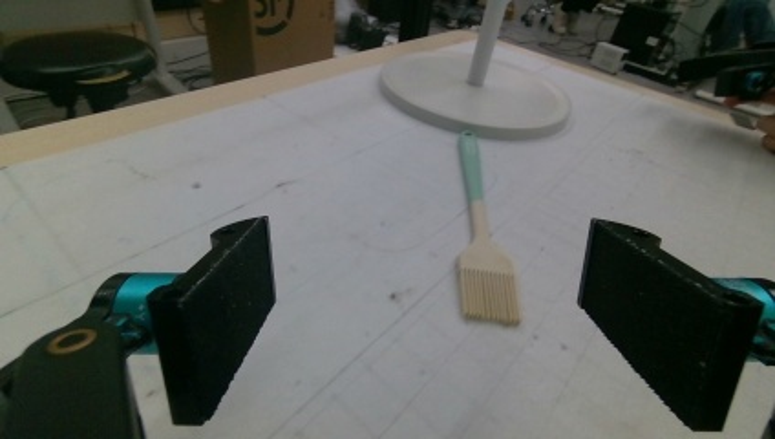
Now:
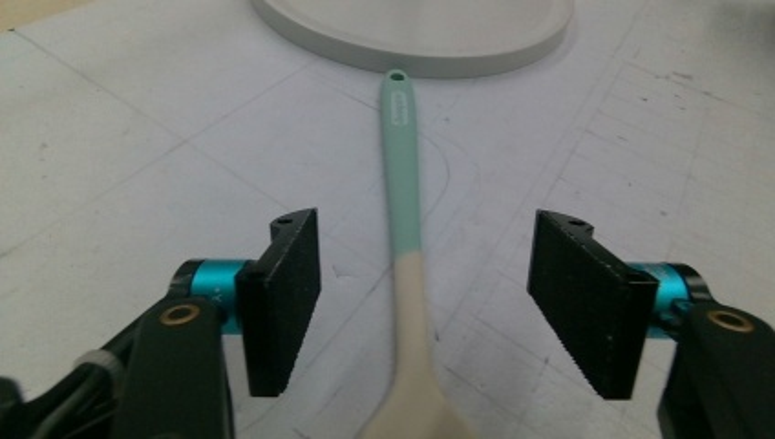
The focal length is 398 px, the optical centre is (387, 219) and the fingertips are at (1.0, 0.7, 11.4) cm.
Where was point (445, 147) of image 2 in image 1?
[494, 170]
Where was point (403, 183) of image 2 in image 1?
[474, 180]
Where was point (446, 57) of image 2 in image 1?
[495, 127]
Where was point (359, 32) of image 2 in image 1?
[445, 110]
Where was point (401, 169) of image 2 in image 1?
[472, 174]
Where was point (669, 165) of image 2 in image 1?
[619, 191]
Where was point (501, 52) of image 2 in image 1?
[528, 127]
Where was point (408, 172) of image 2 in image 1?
[476, 175]
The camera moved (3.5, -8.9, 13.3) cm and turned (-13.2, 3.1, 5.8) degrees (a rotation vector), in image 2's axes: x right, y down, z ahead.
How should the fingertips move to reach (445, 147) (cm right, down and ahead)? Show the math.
Match in image 1: (494, 170)
Lens distortion: small
Corrected for the turn = (494, 170) rotated by (13.2, -3.1, -5.8) degrees = (466, 64)
Shift in y = 64 - 147 = -83 px
Pixels from centre = 64 - 219 = -155 px
Depth = (focal length * move down - pixels from centre * move ahead) / shift = (398 * (-8.9) - (-155) * 13.3) / (-83) = (-3542.2 - (-2061.5)) / (-83) = -1480.7 / (-83) = 17.8 cm
Right of the camera = (x - centre x) * depth / focal length = (445 - 387) * 17.8 / 398 = 2.6 cm
Down from the camera = (y - centre y) * depth / focal length = (147 - 219) * 17.8 / 398 = -3.2 cm
Offset = (right, down, depth) - fingertips = (2.6, -3.2, 17.8) - (1.0, 0.7, 11.4) = (1.6, -3.9, 6.4) cm
Between the fingers? no
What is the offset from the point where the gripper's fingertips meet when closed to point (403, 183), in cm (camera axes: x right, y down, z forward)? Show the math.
Match in image 1: (474, 180)
Lens distortion: small
Corrected for the turn = (474, 180) rotated by (13.2, -3.1, -5.8) degrees = (446, 76)
Shift in y = 76 - 183 = -107 px
Pixels from centre = 76 - 219 = -143 px
Depth = (focal length * move down - pixels from centre * move ahead) / shift = (398 * (-8.9) - (-143) * 13.3) / (-107) = (-3542.2 - (-1901.9)) / (-107) = -1640.3 / (-107) = 15.3 cm
Right of the camera = (x - centre x) * depth / focal length = (403 - 387) * 15.3 / 398 = 0.6 cm
Down from the camera = (y - centre y) * depth / focal length = (183 - 219) * 15.3 / 398 = -1.4 cm
Offset = (right, down, depth) - fingertips = (0.6, -1.4, 15.3) - (1.0, 0.7, 11.4) = (-0.4, -2.1, 3.9) cm
Between the fingers? no
